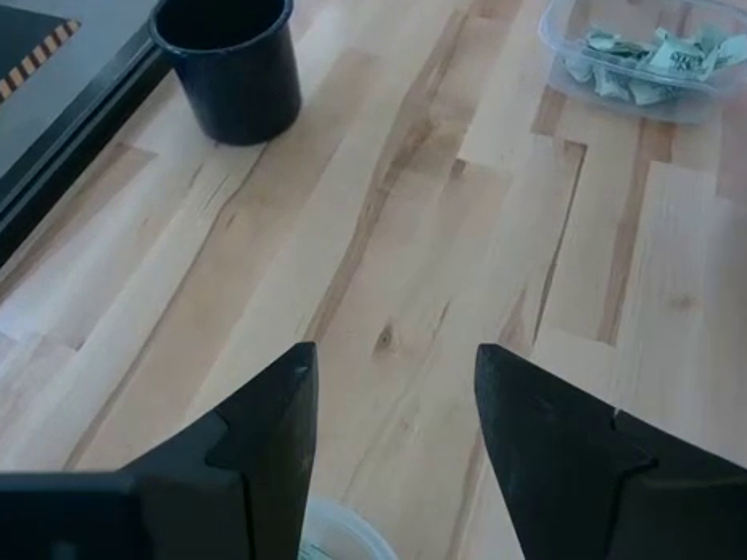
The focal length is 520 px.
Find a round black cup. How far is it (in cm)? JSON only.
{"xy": [219, 20], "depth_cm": 40.8}
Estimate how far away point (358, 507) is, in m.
0.271
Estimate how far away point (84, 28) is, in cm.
203.9
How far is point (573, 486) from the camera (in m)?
0.068
